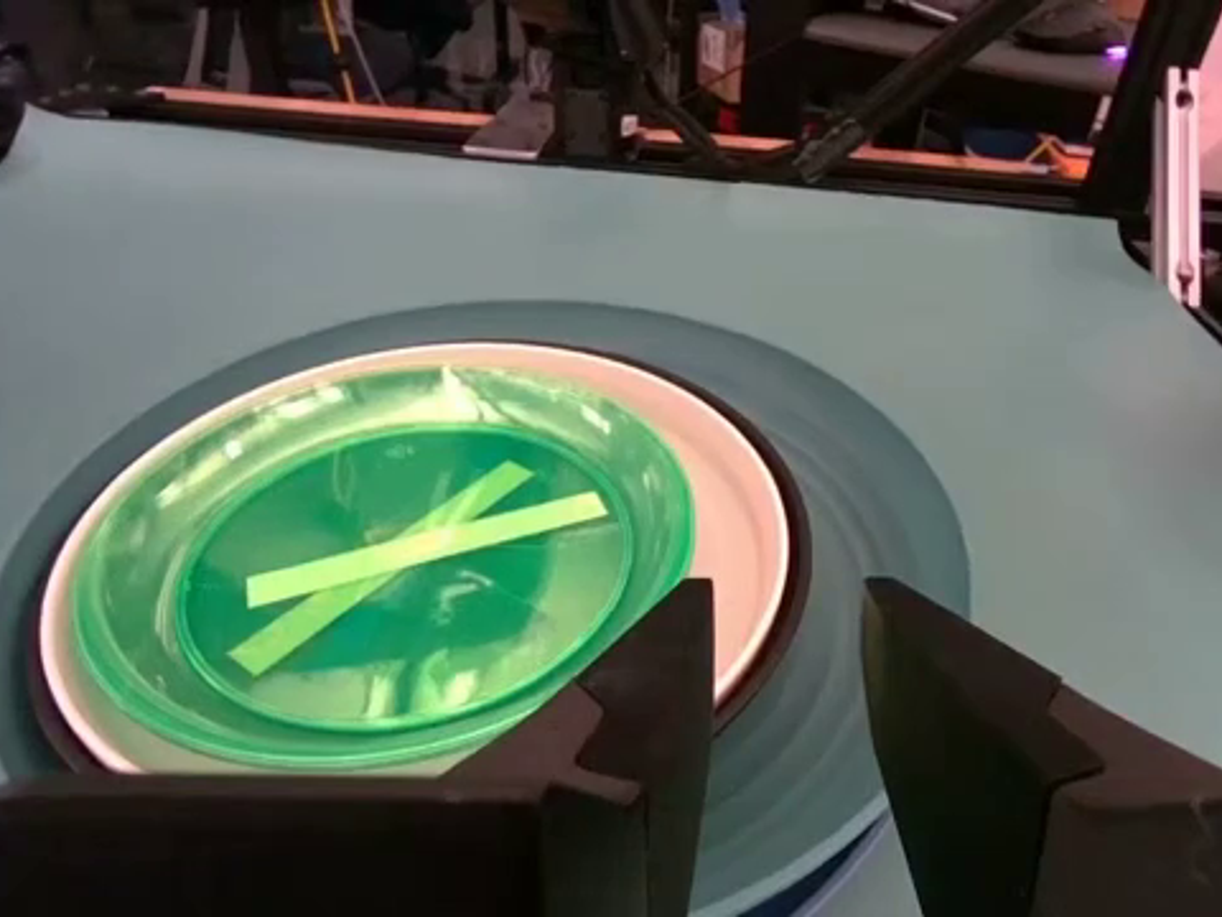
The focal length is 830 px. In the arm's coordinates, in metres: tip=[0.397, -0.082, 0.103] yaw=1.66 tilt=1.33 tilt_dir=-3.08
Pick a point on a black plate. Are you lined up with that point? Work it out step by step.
Black plate: at (795, 576)
Spot straight below the gripper: (722, 897)
Gap right in the image ~ 0.020 m
Gap up in the image ~ 0.086 m
Image right, in the arm's axes = (cos(yaw), sin(yaw)) = (cos(1.66), sin(1.66)) = (-0.089, 0.996)
Image up, in the arm's axes = (-sin(yaw), cos(yaw)) = (-0.996, -0.089)
Move = gap right * image right + gap up * image up = 0.020 * (-0.089, 0.996) + 0.086 * (-0.996, -0.089) = (-0.087, 0.012) m
Target = tip + move = (0.397, -0.082) + (-0.087, 0.012) = (0.310, -0.070) m
Length of the move = sqrt((-0.087)**2 + 0.012**2) = 0.088 m
Lined up (within 0.02 m)? 0.088 >= 0.02, so no
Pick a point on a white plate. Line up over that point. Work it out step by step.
White plate: at (739, 520)
Spot straight below the gripper: (722, 897)
Gap right in the image ~ 0.006 m
Gap up in the image ~ 0.112 m
Image right, in the arm's axes = (cos(yaw), sin(yaw)) = (cos(1.66), sin(1.66)) = (-0.089, 0.996)
Image up, in the arm's axes = (-sin(yaw), cos(yaw)) = (-0.996, -0.089)
Move = gap right * image right + gap up * image up = 0.006 * (-0.089, 0.996) + 0.112 * (-0.996, -0.089) = (-0.112, -0.004) m
Target = tip + move = (0.397, -0.082) + (-0.112, -0.004) = (0.285, -0.086) m
Length of the move = sqrt((-0.112)**2 + (-0.004)**2) = 0.112 m
Already lined up (within 0.02 m)? 0.112 >= 0.02, so no
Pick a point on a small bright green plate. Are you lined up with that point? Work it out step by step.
Small bright green plate: at (428, 559)
Spot straight below the gripper: (722, 897)
Gap right in the image ~ -0.082 m
Gap up in the image ~ 0.098 m
Image right, in the arm's axes = (cos(yaw), sin(yaw)) = (cos(1.66), sin(1.66)) = (-0.089, 0.996)
Image up, in the arm's axes = (-sin(yaw), cos(yaw)) = (-0.996, -0.089)
Move = gap right * image right + gap up * image up = -0.082 * (-0.089, 0.996) + 0.098 * (-0.996, -0.089) = (-0.090, -0.090) m
Target = tip + move = (0.397, -0.082) + (-0.090, -0.090) = (0.307, -0.172) m
Length of the move = sqrt((-0.090)**2 + (-0.090)**2) = 0.127 m
Lined up (within 0.02 m)? 0.127 >= 0.02, so no
